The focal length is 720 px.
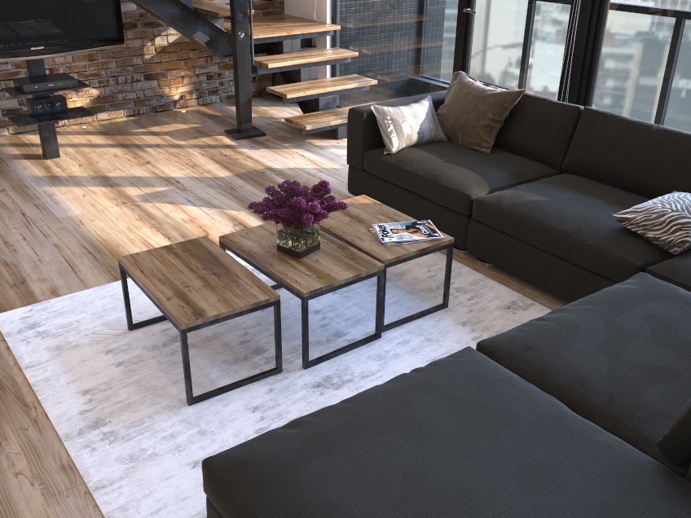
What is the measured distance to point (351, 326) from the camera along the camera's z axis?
3172mm

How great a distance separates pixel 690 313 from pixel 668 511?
3.38 ft

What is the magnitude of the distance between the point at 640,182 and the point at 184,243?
7.37 ft

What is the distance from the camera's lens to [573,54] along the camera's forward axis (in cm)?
446

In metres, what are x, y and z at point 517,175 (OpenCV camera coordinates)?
(0.93, -0.45, 3.94)

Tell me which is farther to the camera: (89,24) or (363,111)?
(89,24)

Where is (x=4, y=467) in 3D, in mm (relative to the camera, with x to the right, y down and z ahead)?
(-1124, 689, 2340)

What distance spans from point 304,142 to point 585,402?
12.8ft

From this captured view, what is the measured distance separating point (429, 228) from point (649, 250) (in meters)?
0.93

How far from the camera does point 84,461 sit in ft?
7.77

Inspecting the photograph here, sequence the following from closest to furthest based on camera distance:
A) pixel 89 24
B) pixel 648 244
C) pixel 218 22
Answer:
pixel 648 244, pixel 89 24, pixel 218 22

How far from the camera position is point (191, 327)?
2.52 m

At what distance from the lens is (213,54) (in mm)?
6103

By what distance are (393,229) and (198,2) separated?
3.77 meters

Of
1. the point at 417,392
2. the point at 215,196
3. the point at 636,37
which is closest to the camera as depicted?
the point at 417,392

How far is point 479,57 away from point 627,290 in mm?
2854

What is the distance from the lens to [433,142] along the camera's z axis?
4.39 m

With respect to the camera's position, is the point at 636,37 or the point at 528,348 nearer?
the point at 528,348

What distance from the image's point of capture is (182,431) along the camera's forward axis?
2515 mm

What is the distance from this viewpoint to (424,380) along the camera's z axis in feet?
7.24

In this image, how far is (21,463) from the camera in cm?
236

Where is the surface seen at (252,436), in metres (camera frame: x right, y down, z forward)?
(-0.32, 0.62, 2.50)

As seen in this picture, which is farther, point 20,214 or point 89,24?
point 89,24
